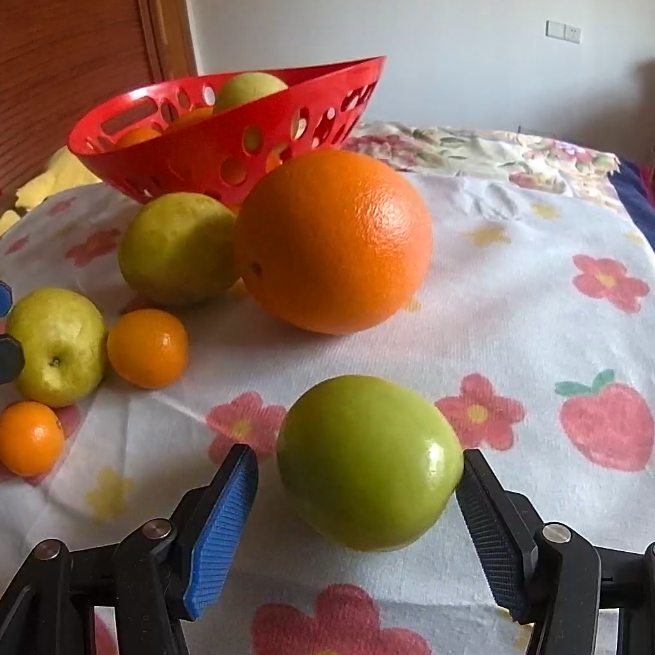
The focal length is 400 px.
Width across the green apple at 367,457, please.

approx. 4.9 centimetres

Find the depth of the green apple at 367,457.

approx. 9.1 centimetres

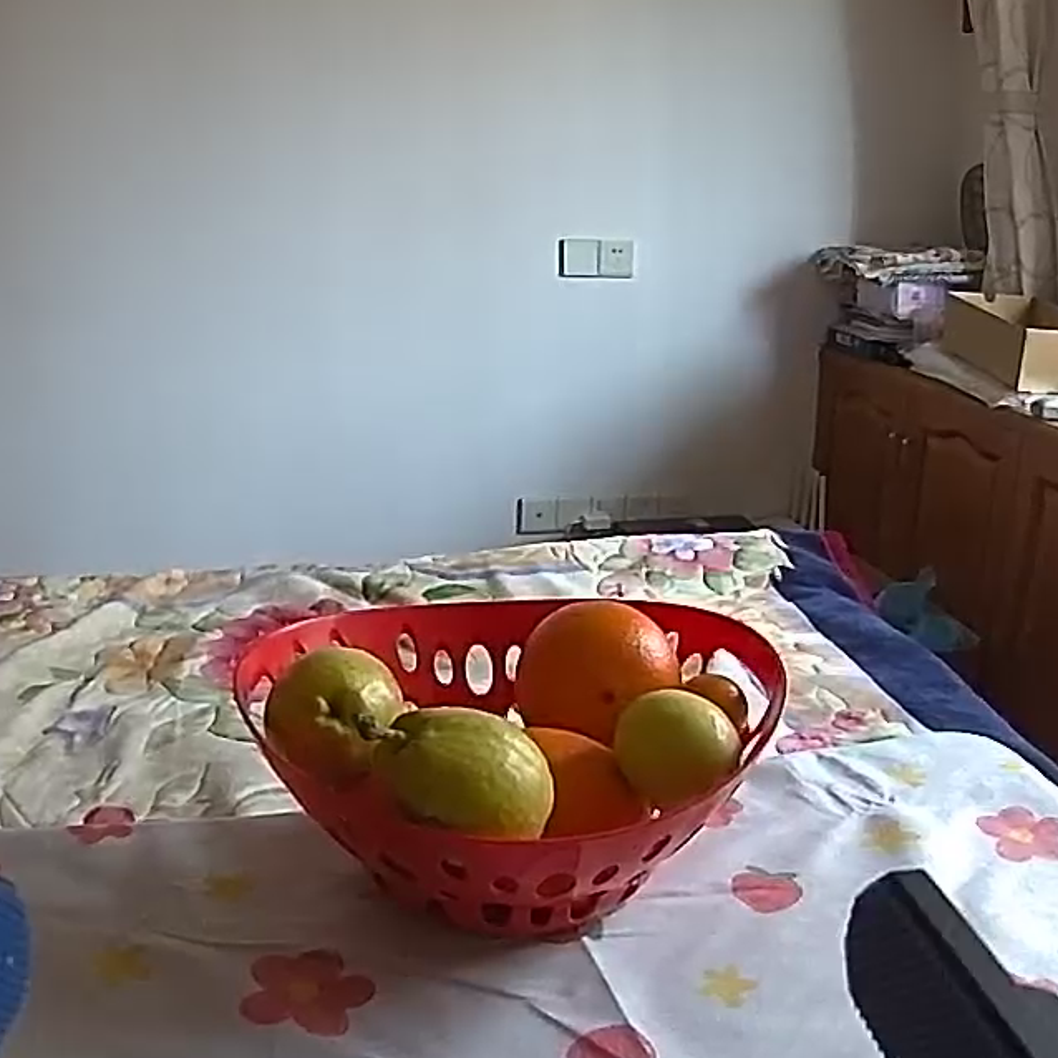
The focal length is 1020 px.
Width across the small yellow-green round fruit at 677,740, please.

approx. 4.8 centimetres

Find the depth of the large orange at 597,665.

approx. 45.4 centimetres

